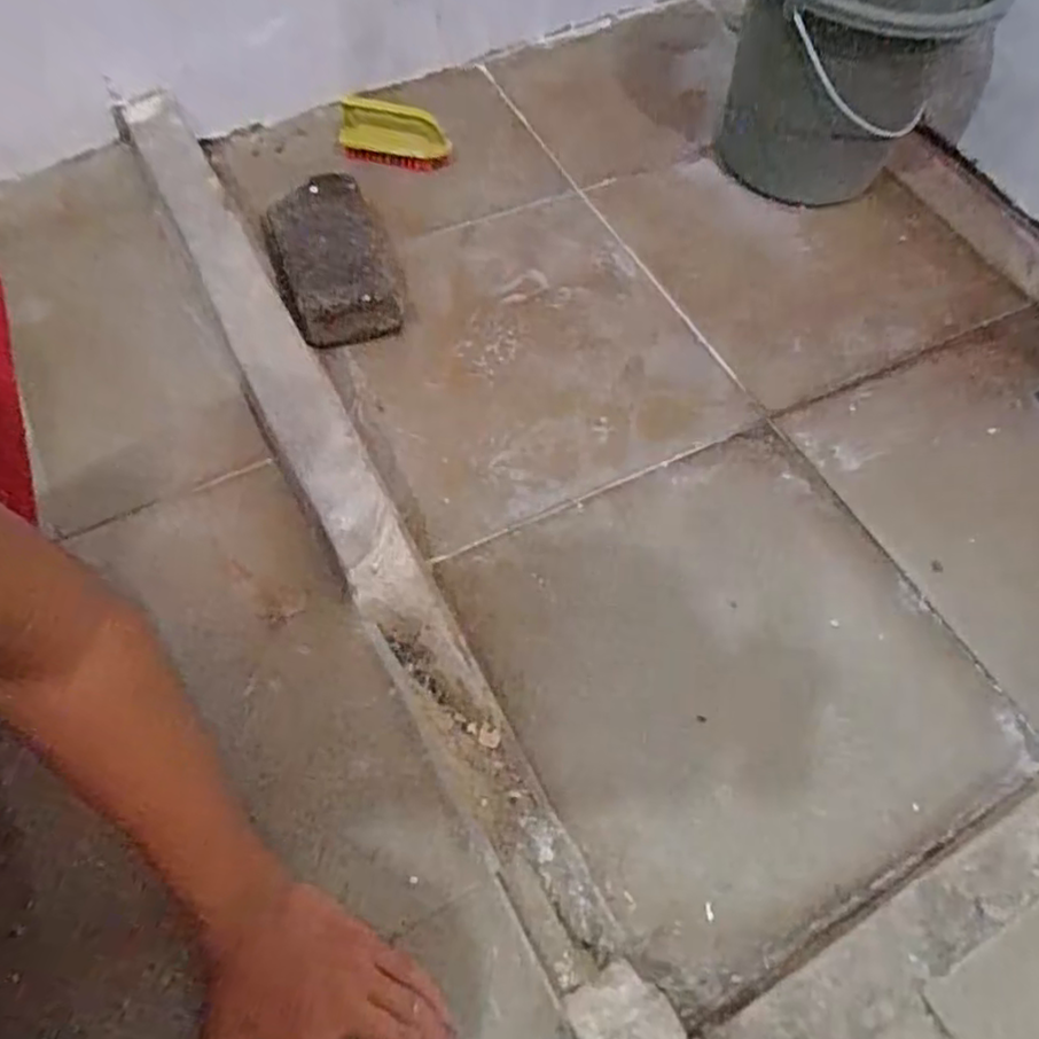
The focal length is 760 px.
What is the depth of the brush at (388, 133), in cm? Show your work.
Edge pixels: (340, 123), (451, 145)
Real size across the line of sight: about 14.3 cm
Apparent size = sqrt((451 - 340)^2 + (145 - 123)^2) = 113 px
Distance from the camera = focal length * real size / apparent size = 760 * 14.3 / 113 = 96.2 cm
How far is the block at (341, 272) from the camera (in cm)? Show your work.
Edge pixels: (308, 178), (365, 342)
Real size across the line of sight: about 19.1 cm
Apparent size = sqrt((365 - 308)^2 + (342 - 178)^2) = 174 px
Distance from the camera = focal length * real size / apparent size = 760 * 19.1 / 174 = 83.4 cm
